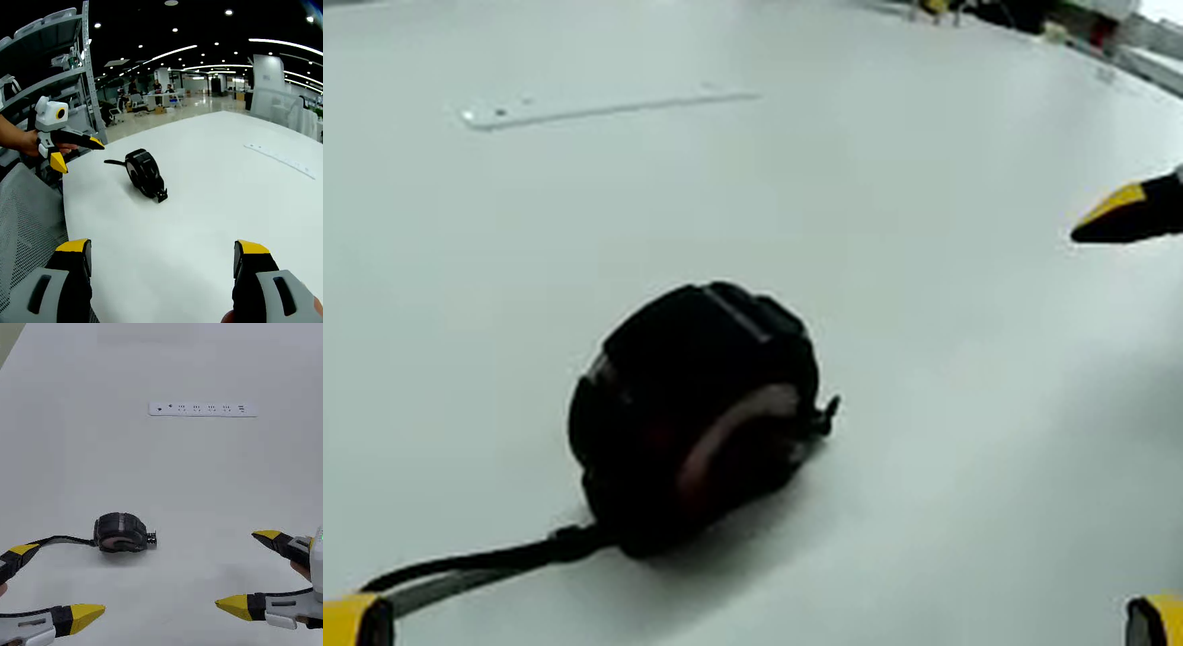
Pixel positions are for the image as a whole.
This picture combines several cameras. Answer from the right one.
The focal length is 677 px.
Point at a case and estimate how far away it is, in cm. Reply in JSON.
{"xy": [698, 413], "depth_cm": 19.1}
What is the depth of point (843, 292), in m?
0.393
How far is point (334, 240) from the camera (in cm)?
32.9
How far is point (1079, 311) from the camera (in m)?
0.437
